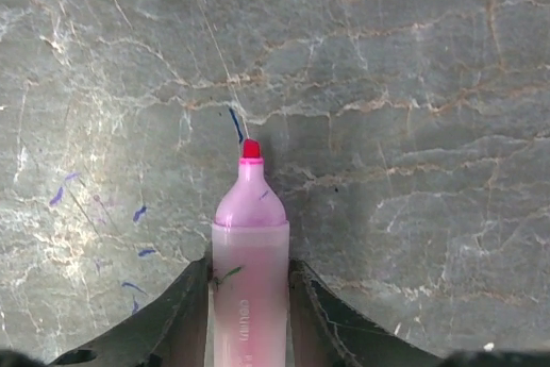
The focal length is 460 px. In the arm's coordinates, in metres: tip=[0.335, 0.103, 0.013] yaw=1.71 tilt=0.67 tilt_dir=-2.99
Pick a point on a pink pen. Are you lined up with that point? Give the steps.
Pink pen: at (250, 313)
Spot straight below the gripper: (249, 269)
Error right in the picture ≈ 0.001 m
Error up in the picture ≈ -0.009 m
Picture right, in the arm's axes = (cos(yaw), sin(yaw)) = (cos(1.71), sin(1.71)) = (-0.139, 0.990)
Picture up, in the arm's axes = (-sin(yaw), cos(yaw)) = (-0.990, -0.139)
Move = error right × picture right + error up × picture up = 0.001 × (-0.139, 0.990) + (-0.009) × (-0.990, -0.139) = (0.009, 0.002) m
Goal = tip + move = (0.335, 0.103) + (0.009, 0.002) = (0.344, 0.105) m
Distance to move = √(0.009² + 0.002²) = 0.009 m
Lined up (within 0.02 m)? 0.009 < 0.02, so yes
